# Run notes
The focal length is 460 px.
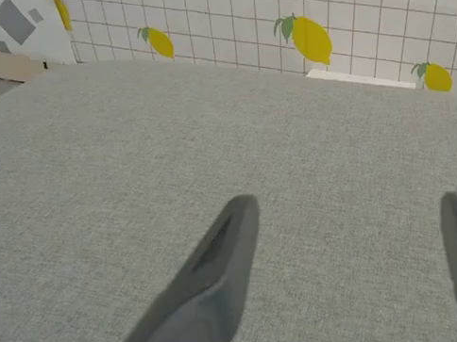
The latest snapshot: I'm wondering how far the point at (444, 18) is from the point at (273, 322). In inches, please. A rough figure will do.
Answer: approximately 30 in
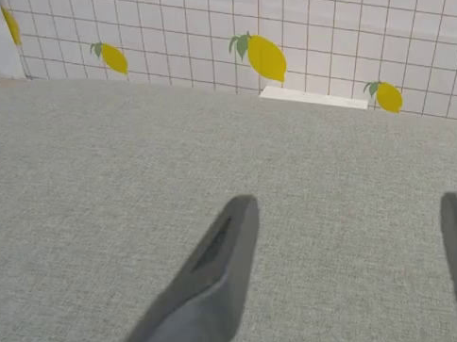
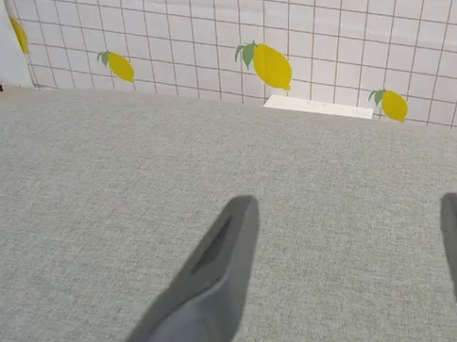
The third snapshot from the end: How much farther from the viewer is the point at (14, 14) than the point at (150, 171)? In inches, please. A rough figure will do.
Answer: approximately 34 in
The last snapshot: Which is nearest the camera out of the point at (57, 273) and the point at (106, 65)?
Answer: the point at (57, 273)
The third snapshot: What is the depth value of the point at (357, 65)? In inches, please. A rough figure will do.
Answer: approximately 35 in
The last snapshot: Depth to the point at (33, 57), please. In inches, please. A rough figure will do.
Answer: approximately 46 in
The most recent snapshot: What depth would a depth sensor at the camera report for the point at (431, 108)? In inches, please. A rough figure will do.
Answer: approximately 35 in
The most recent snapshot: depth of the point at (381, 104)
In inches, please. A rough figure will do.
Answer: approximately 36 in
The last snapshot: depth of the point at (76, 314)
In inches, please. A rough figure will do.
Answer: approximately 10 in
